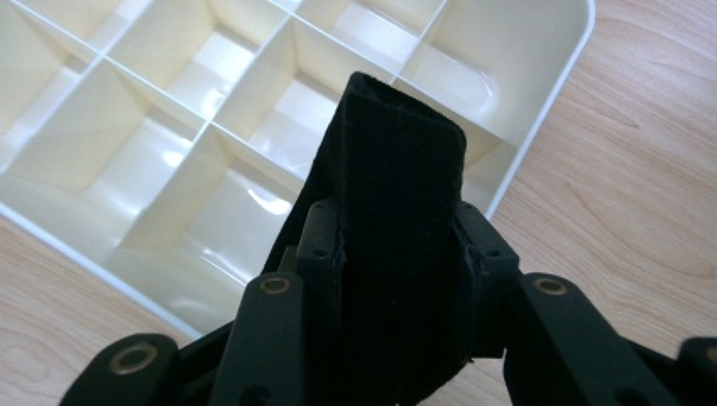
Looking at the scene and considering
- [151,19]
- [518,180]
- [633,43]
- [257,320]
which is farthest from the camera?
[633,43]

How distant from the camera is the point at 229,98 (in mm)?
162

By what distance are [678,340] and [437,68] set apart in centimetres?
20.3

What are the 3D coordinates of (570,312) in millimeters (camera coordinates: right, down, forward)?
(36, 18, 61)

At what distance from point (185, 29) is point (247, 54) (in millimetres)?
35

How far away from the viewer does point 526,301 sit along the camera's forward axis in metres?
0.065

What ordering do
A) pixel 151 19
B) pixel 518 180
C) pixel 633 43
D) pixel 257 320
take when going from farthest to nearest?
1. pixel 633 43
2. pixel 518 180
3. pixel 151 19
4. pixel 257 320

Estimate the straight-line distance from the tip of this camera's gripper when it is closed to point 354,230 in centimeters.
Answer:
3.2

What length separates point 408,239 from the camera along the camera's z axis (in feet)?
0.269

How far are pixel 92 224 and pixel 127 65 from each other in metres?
0.077

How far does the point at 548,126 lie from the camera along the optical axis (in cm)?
22.1

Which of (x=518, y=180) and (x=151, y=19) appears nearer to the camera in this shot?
(x=151, y=19)

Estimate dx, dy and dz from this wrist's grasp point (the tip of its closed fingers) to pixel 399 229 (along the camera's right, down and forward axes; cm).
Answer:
(0.0, -0.1, -3.1)

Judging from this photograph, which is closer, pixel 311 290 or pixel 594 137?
pixel 311 290

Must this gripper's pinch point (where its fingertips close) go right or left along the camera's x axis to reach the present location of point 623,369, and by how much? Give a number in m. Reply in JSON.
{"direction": "right", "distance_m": 0.027}

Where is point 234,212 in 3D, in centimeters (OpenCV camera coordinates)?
(-6.7, 0.5, 19.8)

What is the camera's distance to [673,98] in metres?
0.229

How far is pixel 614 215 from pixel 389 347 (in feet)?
0.628

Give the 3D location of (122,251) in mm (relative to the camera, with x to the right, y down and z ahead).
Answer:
(-94, 19, 146)

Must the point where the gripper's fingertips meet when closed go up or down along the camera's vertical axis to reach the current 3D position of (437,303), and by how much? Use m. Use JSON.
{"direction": "down", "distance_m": 0.017}

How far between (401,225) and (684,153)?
238mm

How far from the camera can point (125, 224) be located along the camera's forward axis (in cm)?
19.3

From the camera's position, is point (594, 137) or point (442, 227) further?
point (594, 137)

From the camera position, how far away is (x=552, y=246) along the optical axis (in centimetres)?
20.6

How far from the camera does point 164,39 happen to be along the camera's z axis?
7.36 inches

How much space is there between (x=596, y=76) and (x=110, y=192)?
0.293 m

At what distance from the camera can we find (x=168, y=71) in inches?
7.93
